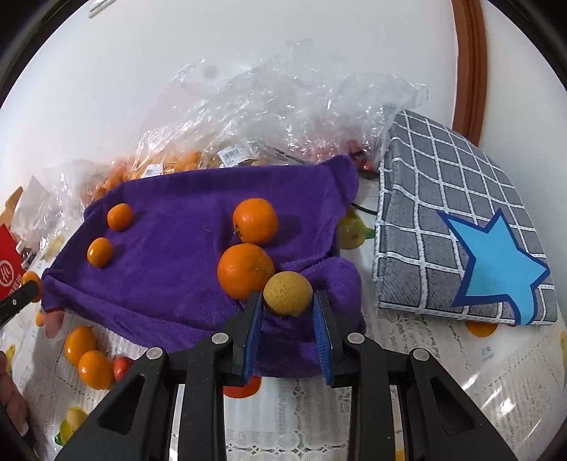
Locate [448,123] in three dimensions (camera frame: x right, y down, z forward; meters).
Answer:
(0.380, -0.279, 0.353)

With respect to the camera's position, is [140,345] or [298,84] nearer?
[140,345]

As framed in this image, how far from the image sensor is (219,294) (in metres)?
0.160

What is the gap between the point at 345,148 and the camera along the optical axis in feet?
0.840

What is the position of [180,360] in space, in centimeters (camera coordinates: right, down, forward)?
(-4.1, 4.5, 6.7)

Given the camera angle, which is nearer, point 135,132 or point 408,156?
point 408,156

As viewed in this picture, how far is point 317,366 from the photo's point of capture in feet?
0.345

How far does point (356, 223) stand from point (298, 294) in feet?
0.452

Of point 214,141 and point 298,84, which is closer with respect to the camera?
point 298,84

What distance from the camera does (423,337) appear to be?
12.4 cm

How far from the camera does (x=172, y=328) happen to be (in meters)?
0.107

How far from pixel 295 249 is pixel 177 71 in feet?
1.364

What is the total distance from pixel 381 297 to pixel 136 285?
0.692 feet

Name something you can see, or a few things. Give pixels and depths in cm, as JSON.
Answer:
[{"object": "dull yellow fruit", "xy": [288, 292], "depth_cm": 11.0}]

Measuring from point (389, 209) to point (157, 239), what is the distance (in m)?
0.246

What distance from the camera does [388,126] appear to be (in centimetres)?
22.0

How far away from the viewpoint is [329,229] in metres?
0.168

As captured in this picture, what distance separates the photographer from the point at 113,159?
1.257 ft
